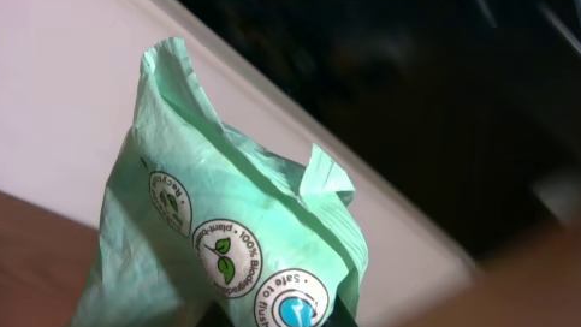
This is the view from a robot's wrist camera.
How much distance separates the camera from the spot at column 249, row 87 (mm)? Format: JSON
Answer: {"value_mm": 556}
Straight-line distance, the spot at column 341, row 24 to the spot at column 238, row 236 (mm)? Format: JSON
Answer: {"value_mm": 543}
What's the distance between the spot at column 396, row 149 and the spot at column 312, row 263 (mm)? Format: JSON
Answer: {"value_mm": 715}
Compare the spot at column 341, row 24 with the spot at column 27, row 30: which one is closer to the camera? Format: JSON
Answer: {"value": "spot at column 27, row 30"}
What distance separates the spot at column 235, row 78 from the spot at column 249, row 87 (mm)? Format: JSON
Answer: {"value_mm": 27}
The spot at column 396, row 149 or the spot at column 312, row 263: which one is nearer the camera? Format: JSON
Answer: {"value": "spot at column 312, row 263"}
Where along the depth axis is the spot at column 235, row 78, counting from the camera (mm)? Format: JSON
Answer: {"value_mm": 538}
